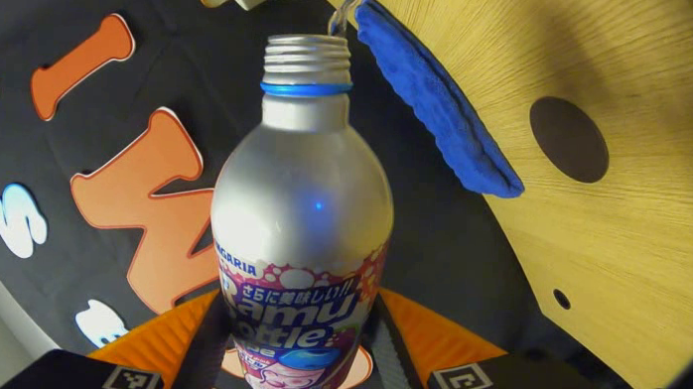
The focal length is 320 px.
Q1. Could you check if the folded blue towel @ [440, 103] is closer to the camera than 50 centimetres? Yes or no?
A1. Yes

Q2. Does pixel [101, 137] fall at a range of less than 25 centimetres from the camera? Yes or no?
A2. No

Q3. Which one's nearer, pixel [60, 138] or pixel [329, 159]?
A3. Pixel [329, 159]

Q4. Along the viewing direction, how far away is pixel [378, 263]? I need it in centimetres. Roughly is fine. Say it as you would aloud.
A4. Eleven centimetres

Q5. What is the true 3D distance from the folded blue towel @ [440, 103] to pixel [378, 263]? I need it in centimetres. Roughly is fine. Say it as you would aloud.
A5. Thirty-four centimetres

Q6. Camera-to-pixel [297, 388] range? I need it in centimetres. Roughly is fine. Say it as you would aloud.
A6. Thirteen centimetres

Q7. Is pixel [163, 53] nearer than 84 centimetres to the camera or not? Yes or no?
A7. Yes

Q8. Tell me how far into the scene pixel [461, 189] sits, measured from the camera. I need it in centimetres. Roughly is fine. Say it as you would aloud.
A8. Sixty-one centimetres

